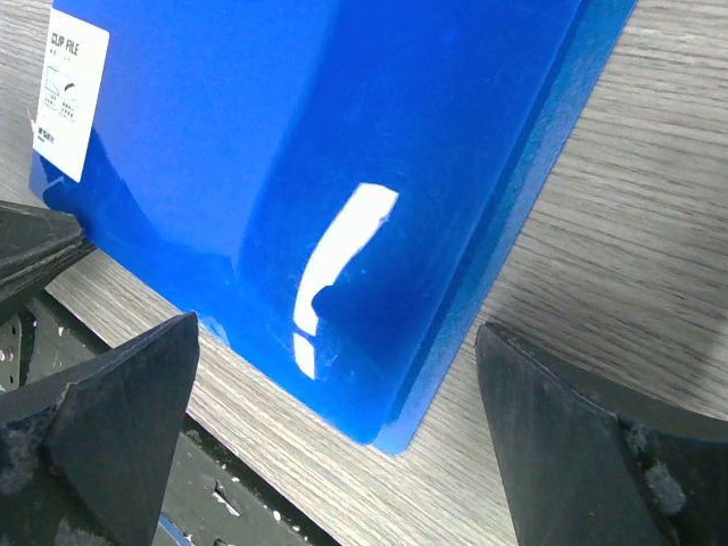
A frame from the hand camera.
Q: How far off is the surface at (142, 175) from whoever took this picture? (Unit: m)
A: Approx. 0.23 meters.
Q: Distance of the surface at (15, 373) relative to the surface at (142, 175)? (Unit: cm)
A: Approx. 22 centimeters.
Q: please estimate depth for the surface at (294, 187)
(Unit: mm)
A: Approx. 181 millimeters.
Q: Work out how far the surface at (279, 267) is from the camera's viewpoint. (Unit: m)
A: Approx. 0.19 meters.
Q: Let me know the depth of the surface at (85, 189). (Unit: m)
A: Approx. 0.26 meters.
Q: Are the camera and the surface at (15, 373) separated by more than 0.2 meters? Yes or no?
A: Yes.
